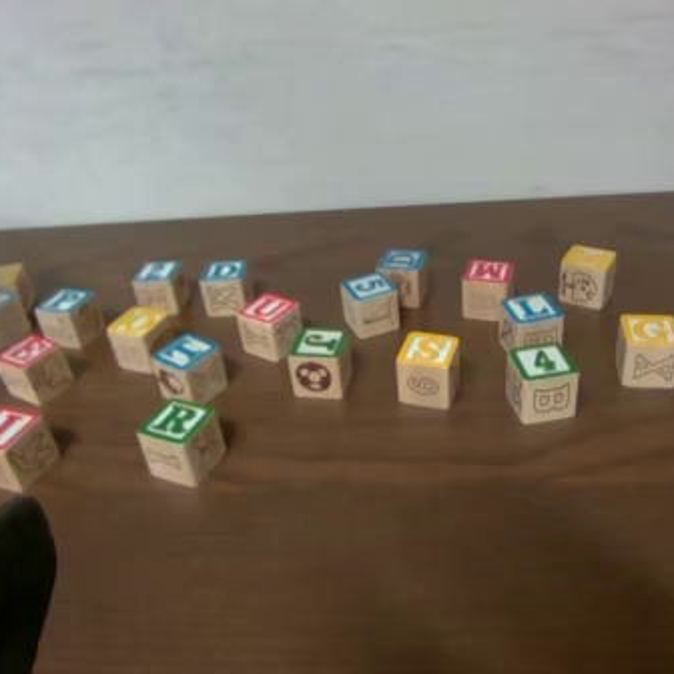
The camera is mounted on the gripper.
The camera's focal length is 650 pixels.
the cube located at (11,450) lateral offset: 0.182 meters to the left
fingertip distance (the block located at (181,436)): 0.245 meters
range to the cube located at (11,450): 0.327 meters
